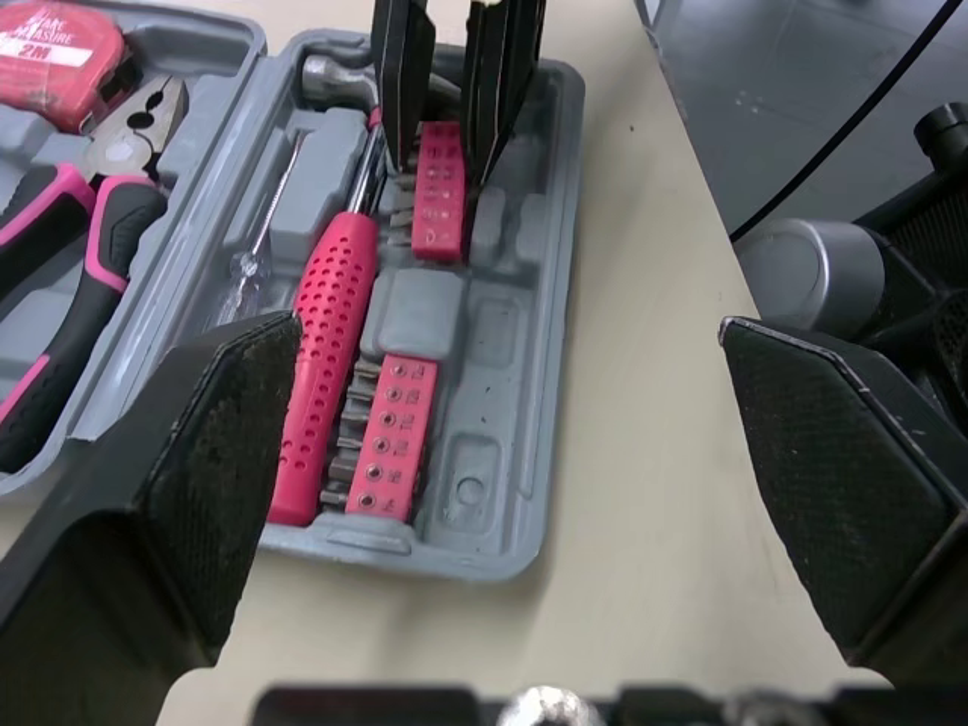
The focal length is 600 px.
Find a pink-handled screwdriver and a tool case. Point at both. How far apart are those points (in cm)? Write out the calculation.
Pink-handled screwdriver: pixel (341, 271), depth ≈ 18.2 cm
Tool case: pixel (486, 316), depth ≈ 20.0 cm
Offset in the image plane ≈ 4.6 cm
Depth offset = 20.0 - 18.2 = 1.8 cm
Distance = √(offset in the image plane² + depth offset²) = √(4.6² + 1.8²) = 4.9 cm
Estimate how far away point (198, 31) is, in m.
0.23
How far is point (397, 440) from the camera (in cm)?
16.2
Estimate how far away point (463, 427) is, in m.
0.18
